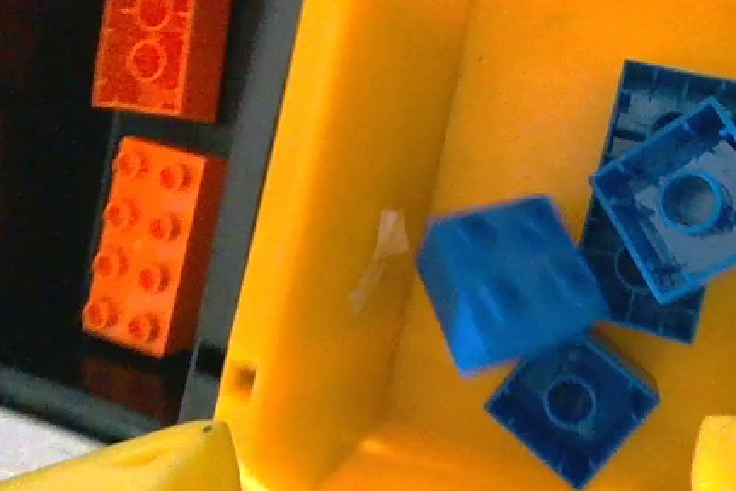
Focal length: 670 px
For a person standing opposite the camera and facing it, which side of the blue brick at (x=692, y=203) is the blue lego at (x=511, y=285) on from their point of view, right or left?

Right

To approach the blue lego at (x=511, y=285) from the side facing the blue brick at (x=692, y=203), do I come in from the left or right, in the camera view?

Right

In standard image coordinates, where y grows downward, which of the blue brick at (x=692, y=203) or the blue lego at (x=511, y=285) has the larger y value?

The blue lego

